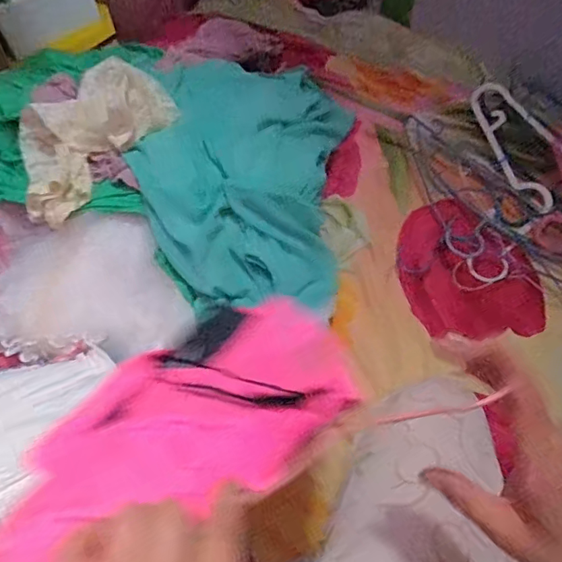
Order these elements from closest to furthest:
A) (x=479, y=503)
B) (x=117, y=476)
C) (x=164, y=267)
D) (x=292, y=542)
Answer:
(x=479, y=503) < (x=117, y=476) < (x=292, y=542) < (x=164, y=267)

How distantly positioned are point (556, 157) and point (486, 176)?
0.324 ft

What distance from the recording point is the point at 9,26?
1.605 m

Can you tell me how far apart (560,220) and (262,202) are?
0.431 meters

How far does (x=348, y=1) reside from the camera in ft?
2.946

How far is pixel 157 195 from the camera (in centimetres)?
64.9

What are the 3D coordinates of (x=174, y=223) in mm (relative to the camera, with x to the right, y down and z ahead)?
(-133, -72, 641)

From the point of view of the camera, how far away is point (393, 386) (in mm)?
637

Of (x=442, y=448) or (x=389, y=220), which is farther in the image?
(x=389, y=220)

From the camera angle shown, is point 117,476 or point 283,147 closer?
point 117,476

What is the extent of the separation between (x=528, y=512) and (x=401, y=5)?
2.749 ft

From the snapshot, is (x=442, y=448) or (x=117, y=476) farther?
(x=442, y=448)

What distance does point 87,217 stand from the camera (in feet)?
2.191

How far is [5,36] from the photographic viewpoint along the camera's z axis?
160.9 cm

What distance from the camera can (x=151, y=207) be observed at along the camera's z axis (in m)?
0.648

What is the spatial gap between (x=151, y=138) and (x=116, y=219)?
116mm

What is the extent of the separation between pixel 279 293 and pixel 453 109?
442mm

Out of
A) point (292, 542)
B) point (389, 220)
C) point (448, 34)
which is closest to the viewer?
point (292, 542)

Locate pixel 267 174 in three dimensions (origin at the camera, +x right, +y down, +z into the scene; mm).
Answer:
(-17, -136, 659)

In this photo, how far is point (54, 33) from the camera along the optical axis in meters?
1.667

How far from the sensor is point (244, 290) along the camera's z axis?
0.652 meters

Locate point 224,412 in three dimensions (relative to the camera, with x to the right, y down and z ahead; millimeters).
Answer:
(-42, 98, 377)

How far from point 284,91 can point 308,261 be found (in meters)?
0.276
